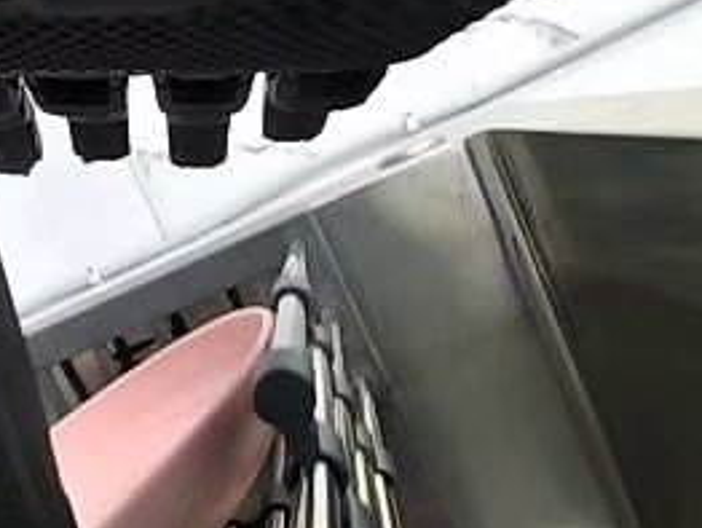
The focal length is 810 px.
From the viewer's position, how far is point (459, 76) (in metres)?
0.473

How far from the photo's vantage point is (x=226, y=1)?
0.065m

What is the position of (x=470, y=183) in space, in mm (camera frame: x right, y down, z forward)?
(43, -30, 329)

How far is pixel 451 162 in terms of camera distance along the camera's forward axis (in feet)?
1.079

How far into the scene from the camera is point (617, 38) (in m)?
0.473

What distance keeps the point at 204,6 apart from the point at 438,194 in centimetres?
26.7

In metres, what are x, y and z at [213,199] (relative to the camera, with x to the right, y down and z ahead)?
(-0.083, -0.039, 0.481)

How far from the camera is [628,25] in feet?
1.531

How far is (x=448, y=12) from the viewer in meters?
0.073

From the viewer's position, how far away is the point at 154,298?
0.369 metres

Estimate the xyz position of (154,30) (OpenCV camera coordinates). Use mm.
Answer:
(-18, -21, 73)

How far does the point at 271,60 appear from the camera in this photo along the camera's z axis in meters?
0.083

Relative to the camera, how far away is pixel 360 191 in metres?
0.333

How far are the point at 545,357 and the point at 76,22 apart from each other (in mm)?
286
